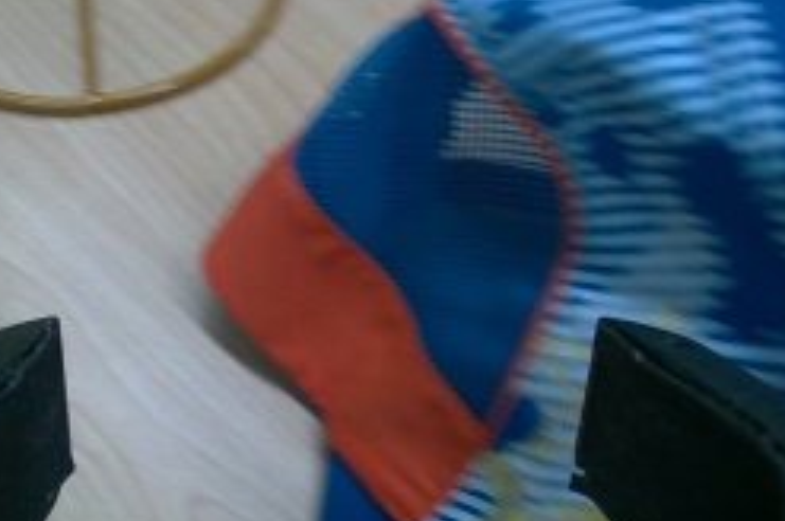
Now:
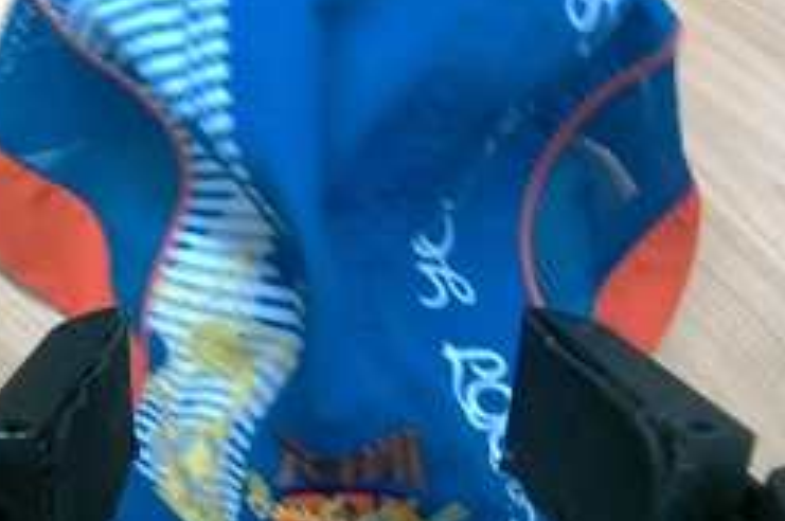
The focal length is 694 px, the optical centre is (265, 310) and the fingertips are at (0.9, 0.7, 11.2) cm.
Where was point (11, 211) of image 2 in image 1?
[289, 270]
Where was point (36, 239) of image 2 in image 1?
[306, 307]
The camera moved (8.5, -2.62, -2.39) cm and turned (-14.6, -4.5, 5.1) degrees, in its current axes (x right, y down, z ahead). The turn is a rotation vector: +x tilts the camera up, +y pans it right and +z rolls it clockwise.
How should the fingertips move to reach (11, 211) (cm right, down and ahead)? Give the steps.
In image 1: (289, 270)
Lens distortion: small
Without the rotation = (289, 270) rotated by (14.6, 4.5, -5.1) degrees = (335, 81)
Parallax in x = 335 - 11 = 324 px
Pixels from centre = 335 - 265 = 70 px
Depth = (focal length * move right - pixels from centre * move ahead) / parallax = (694 * 8.5 - 70 * (-2.39)) / 324 = (5899 - (-167.3)) / 324 = 6066.3 / 324 = 18.7 cm
Right of the camera = (x - centre x) * depth / focal length = (11 - 265) * 18.7 / 694 = -6.8 cm
Down from the camera = (y - centre y) * depth / focal length = (211 - 310) * 18.7 / 694 = -2.7 cm
Offset = (right, down, depth) - fingertips = (-6.8, -2.7, 18.7) - (0.9, 0.7, 11.2) = (-7.7, -3.4, 7.5) cm
Between the fingers? no
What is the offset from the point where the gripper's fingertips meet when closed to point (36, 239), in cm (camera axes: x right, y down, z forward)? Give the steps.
In image 1: (306, 307)
Lens distortion: small
Without the rotation = (306, 307) rotated by (14.6, 4.5, -5.1) degrees = (355, 119)
Parallax in x = 355 - 36 = 319 px
Pixels from centre = 355 - 265 = 90 px
Depth = (focal length * move right - pixels from centre * move ahead) / parallax = (694 * 8.5 - 90 * (-2.39)) / 319 = (5899 - (-215.1)) / 319 = 6114.1 / 319 = 19.2 cm
Right of the camera = (x - centre x) * depth / focal length = (36 - 265) * 19.2 / 694 = -6.3 cm
Down from the camera = (y - centre y) * depth / focal length = (239 - 310) * 19.2 / 694 = -2.0 cm
Offset = (right, down, depth) - fingertips = (-6.3, -2.0, 19.2) - (0.9, 0.7, 11.2) = (-7.2, -2.7, 8.0) cm
Between the fingers? no
